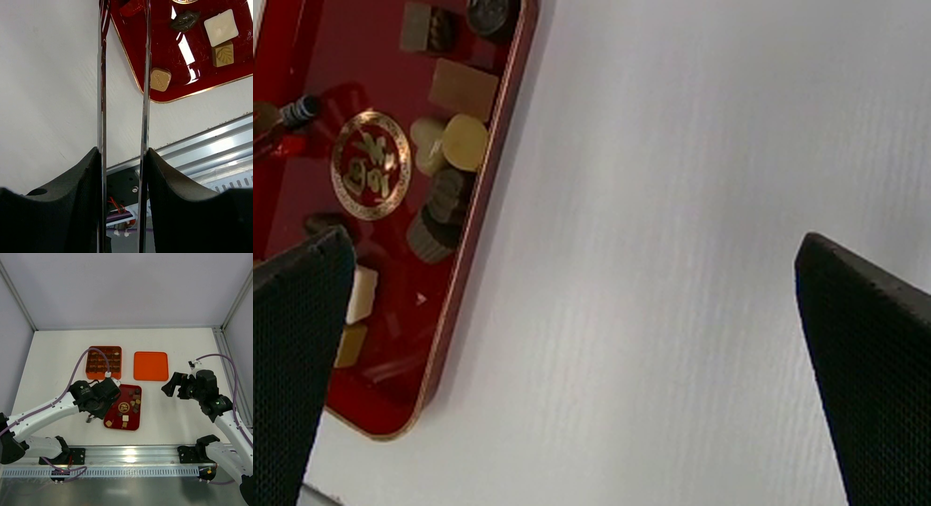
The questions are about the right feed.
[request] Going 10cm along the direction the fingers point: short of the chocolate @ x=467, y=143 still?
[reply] yep
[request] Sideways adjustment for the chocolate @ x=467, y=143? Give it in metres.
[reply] 0.050m left
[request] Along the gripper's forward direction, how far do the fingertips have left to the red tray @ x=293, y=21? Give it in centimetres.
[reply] approximately 22.8cm
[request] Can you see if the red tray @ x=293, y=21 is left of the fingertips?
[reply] yep
